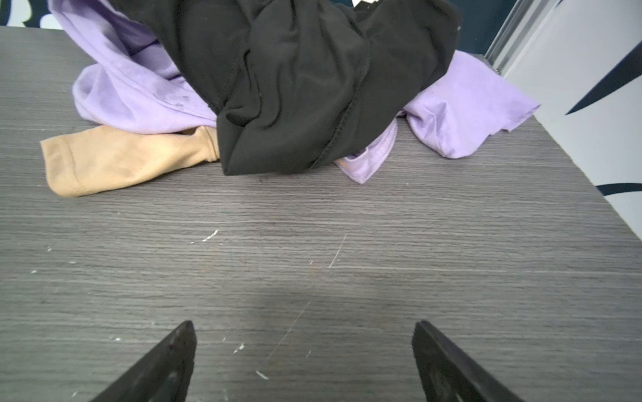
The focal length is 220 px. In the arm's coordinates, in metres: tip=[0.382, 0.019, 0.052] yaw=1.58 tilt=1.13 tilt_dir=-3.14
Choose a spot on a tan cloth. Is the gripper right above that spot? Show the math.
Tan cloth: at (103, 158)
Going straight down, the gripper lands at: (304, 346)
Error right in the picture ≈ -0.164 m
Error up in the picture ≈ 0.124 m
Picture right, in the arm's axes = (cos(yaw), sin(yaw)) = (cos(1.58), sin(1.58)) = (-0.009, 1.000)
Picture up, in the arm's axes = (-sin(yaw), cos(yaw)) = (-1.000, -0.009)
Move = error right × picture right + error up × picture up = -0.164 × (-0.009, 1.000) + 0.124 × (-1.000, -0.009) = (-0.123, -0.165) m
New position = tip + move = (0.382, 0.019) + (-0.123, -0.165) = (0.259, -0.146) m
Distance to move = √((-0.123)² + (-0.165)²) = 0.206 m
Lined up (within 0.02 m)? 0.206 ≥ 0.02, so no
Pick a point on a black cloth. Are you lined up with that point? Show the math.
Black cloth: at (306, 73)
Going straight down, the gripper lands at: (304, 346)
Error right in the picture ≈ 0.001 m
Error up in the picture ≈ 0.146 m
Picture right, in the arm's axes = (cos(yaw), sin(yaw)) = (cos(1.58), sin(1.58)) = (-0.009, 1.000)
Picture up, in the arm's axes = (-sin(yaw), cos(yaw)) = (-1.000, -0.009)
Move = error right × picture right + error up × picture up = 0.001 × (-0.009, 1.000) + 0.146 × (-1.000, -0.009) = (-0.146, 0.000) m
New position = tip + move = (0.382, 0.019) + (-0.146, 0.000) = (0.236, 0.019) m
Distance to move = √((-0.146)² + 0.000²) = 0.146 m
Lined up (within 0.02 m)? 0.146 ≥ 0.02, so no
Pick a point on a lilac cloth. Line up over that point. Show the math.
Lilac cloth: at (132, 92)
Going straight down, the gripper lands at: (304, 346)
Error right in the picture ≈ -0.136 m
Error up in the picture ≈ 0.157 m
Picture right, in the arm's axes = (cos(yaw), sin(yaw)) = (cos(1.58), sin(1.58)) = (-0.009, 1.000)
Picture up, in the arm's axes = (-sin(yaw), cos(yaw)) = (-1.000, -0.009)
Move = error right × picture right + error up × picture up = -0.136 × (-0.009, 1.000) + 0.157 × (-1.000, -0.009) = (-0.156, -0.137) m
New position = tip + move = (0.382, 0.019) + (-0.156, -0.137) = (0.226, -0.118) m
Distance to move = √((-0.156)² + (-0.137)²) = 0.208 m
Lined up before moving (within 0.02 m)? 0.208 ≥ 0.02, so no
